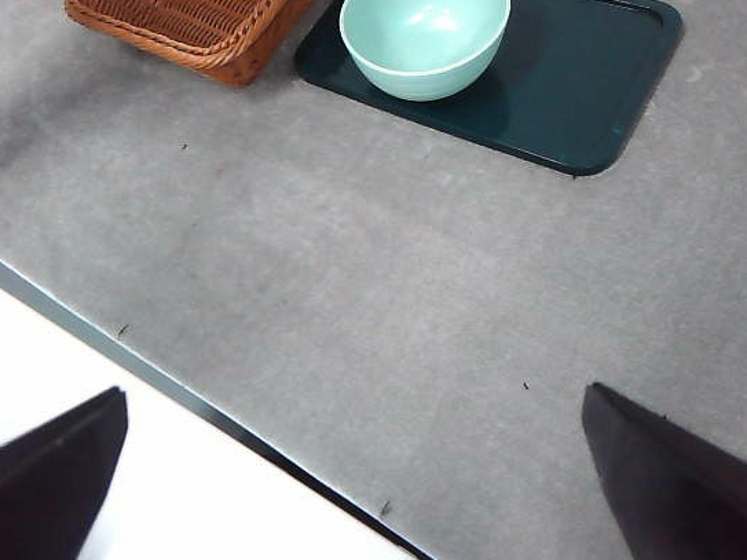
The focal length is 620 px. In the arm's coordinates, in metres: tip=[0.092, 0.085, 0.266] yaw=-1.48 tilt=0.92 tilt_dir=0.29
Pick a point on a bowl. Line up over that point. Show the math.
Bowl: pixel (425, 24)
Where the gripper would land: (468, 540)
Gap right in the picture ~ -0.001 m
Gap up in the picture ~ 0.371 m
Picture right, in the arm's axes = (cos(yaw), sin(yaw)) = (cos(-1.48), sin(-1.48)) = (0.091, -0.996)
Picture up, in the arm's axes = (-sin(yaw), cos(yaw)) = (0.996, 0.091)
Move = gap right * picture right + gap up * picture up = -0.001 * (0.091, -0.996) + 0.371 * (0.996, 0.091) = (0.369, 0.035) m
Goal = tip + move = (0.092, 0.085) + (0.369, 0.035) = (0.461, 0.120) m
Distance to move = sqrt(0.369**2 + 0.035**2) = 0.371 m
Lined up before moving (within 0.02 m)? 0.371 >= 0.02, so no
